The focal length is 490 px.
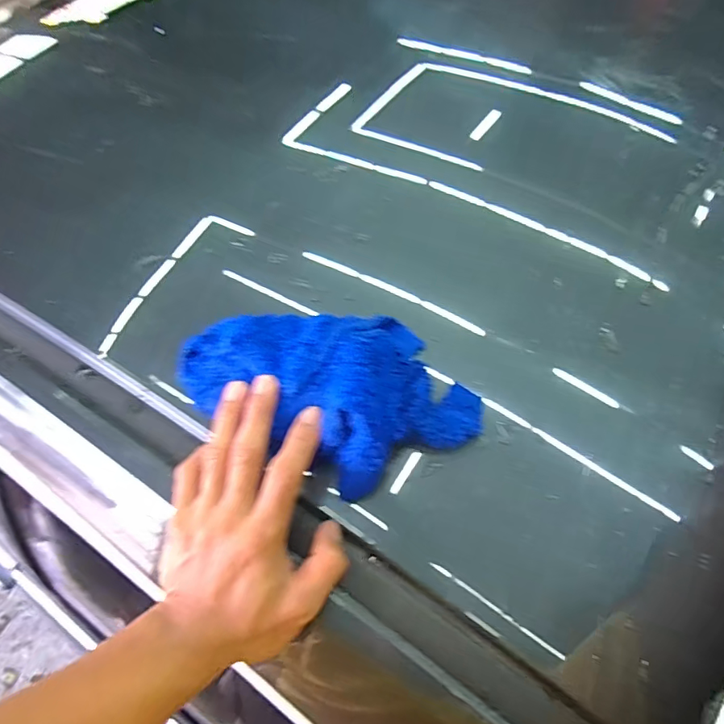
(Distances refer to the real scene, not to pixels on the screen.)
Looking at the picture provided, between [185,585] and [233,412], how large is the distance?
0.376ft

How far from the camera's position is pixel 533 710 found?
1.037ft

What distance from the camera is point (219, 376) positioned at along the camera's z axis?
35.9cm

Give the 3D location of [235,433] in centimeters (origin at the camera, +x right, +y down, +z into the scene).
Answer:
(-8.4, 4.7, 32.4)

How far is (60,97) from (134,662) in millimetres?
1260

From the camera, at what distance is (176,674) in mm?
289

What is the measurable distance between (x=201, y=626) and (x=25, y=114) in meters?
1.230

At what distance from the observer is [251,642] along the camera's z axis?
29.6 centimetres

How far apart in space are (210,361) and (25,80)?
3.540 ft

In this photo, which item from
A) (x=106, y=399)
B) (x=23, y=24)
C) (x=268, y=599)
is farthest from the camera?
(x=23, y=24)

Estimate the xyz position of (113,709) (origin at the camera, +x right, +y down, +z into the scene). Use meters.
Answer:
(-0.140, 0.195, 0.274)

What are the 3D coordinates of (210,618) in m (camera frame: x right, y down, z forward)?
(-0.093, 0.158, 0.300)

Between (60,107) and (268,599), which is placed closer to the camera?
(268,599)

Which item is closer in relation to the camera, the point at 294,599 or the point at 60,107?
the point at 294,599

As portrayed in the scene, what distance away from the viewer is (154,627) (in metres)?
0.307

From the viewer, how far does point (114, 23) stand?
108.8cm

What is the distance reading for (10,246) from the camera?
46.24 inches

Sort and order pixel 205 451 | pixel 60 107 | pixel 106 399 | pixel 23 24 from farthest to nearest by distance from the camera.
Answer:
pixel 60 107, pixel 23 24, pixel 106 399, pixel 205 451

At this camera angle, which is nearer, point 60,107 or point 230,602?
point 230,602

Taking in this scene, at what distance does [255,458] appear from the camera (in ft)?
1.048

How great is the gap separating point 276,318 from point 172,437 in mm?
126

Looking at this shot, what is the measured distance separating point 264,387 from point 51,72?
1.160 meters

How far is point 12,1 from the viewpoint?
3.193 ft
